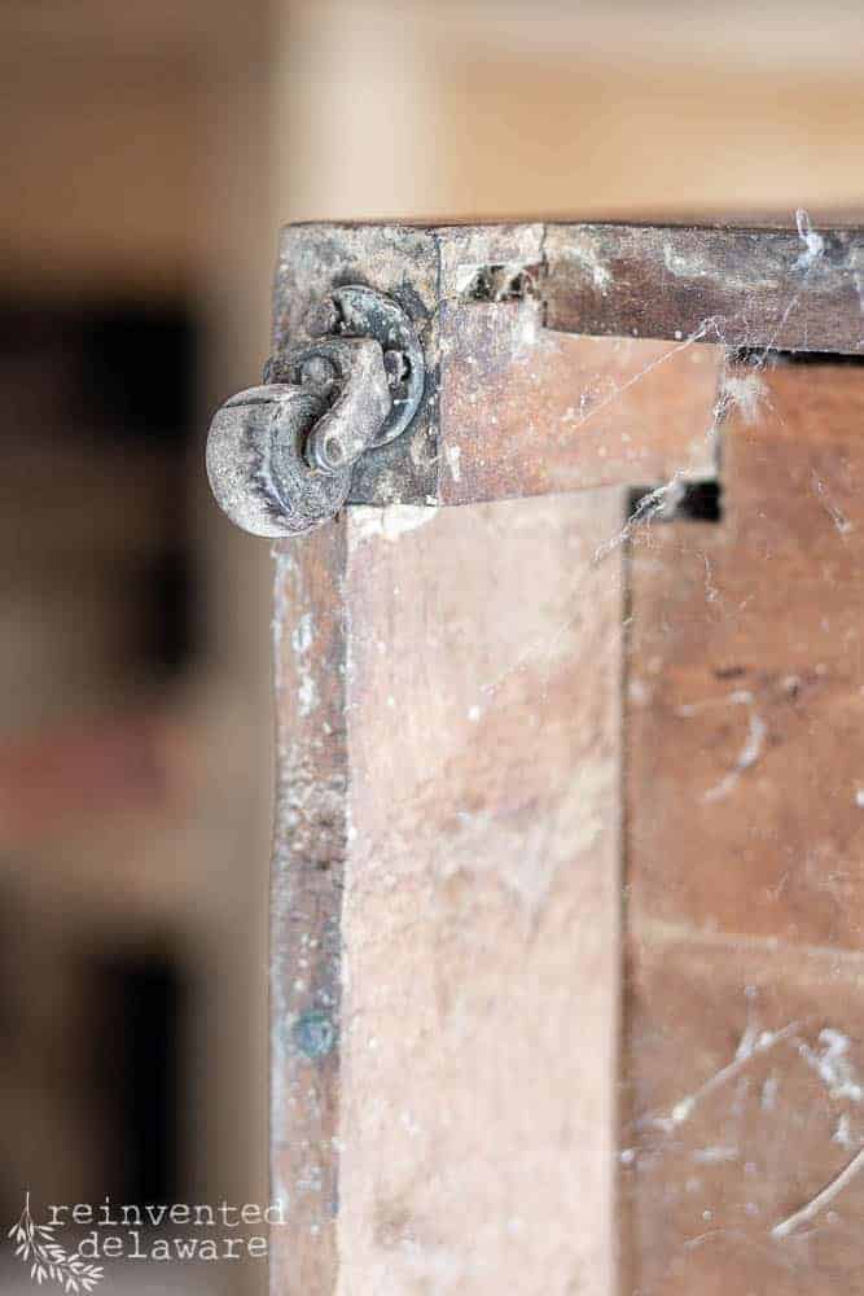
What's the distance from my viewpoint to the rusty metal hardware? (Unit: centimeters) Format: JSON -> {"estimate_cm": 43.8}
